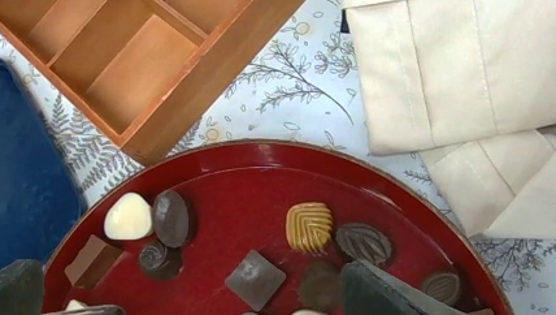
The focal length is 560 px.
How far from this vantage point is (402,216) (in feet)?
1.086

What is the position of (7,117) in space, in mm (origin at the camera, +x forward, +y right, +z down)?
(426, -216, -33)

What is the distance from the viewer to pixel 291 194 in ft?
1.158

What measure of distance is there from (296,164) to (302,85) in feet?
0.191

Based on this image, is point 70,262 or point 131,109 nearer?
point 70,262

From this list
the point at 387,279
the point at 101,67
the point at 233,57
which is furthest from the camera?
the point at 101,67

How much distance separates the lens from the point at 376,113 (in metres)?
0.344

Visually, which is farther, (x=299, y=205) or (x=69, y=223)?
(x=69, y=223)

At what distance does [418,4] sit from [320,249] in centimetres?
14.7

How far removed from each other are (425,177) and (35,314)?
259mm

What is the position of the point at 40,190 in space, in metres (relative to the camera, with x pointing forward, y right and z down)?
(0.398, -0.176, 0.024)

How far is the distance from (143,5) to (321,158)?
0.581 ft

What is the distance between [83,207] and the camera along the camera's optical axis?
38.5 cm

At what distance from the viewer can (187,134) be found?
38.8cm

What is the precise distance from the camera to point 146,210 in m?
0.354

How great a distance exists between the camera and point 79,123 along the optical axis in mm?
411

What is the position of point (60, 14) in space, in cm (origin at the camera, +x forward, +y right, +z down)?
(44.0, -17.4, -11.5)

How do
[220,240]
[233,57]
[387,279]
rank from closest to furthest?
1. [387,279]
2. [220,240]
3. [233,57]

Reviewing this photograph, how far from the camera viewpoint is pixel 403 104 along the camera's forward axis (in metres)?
0.337

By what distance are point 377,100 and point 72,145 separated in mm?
221

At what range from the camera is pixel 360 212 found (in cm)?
33.9

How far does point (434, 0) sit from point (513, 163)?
3.86 inches

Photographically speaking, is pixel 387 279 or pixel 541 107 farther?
pixel 541 107
